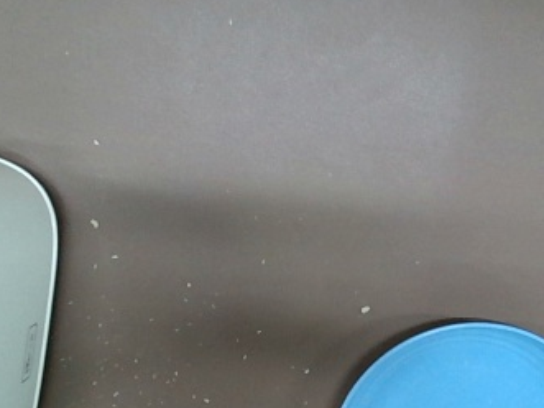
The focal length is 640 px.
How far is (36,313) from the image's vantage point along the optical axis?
1.352 feet

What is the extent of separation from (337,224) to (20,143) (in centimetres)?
22.0

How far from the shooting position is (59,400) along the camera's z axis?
45.9 cm

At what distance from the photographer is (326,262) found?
0.442 meters

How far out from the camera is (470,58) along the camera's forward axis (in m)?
0.425

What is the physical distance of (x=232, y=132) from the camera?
0.435 meters

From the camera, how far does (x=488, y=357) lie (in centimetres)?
43.8

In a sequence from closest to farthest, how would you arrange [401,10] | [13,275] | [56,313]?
1. [13,275]
2. [401,10]
3. [56,313]

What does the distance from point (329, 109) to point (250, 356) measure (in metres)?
0.181

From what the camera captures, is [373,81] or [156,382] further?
[156,382]

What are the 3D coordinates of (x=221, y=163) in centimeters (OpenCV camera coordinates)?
(-3.4, -2.7, 43.7)

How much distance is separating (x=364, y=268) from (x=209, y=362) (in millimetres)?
129

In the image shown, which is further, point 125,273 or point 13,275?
point 125,273

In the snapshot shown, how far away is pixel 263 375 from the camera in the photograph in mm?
453

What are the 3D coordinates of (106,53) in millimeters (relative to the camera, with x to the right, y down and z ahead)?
(-108, -99, 431)

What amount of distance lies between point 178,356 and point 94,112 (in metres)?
0.177

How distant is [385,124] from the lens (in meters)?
0.431

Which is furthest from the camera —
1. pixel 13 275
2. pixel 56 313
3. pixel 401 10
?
pixel 56 313

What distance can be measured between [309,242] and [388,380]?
0.113 m

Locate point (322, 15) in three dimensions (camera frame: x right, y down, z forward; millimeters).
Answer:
(34, -124, 424)

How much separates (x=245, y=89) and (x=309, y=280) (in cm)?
13.7

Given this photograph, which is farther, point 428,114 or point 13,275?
point 428,114

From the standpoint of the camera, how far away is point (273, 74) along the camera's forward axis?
429 mm
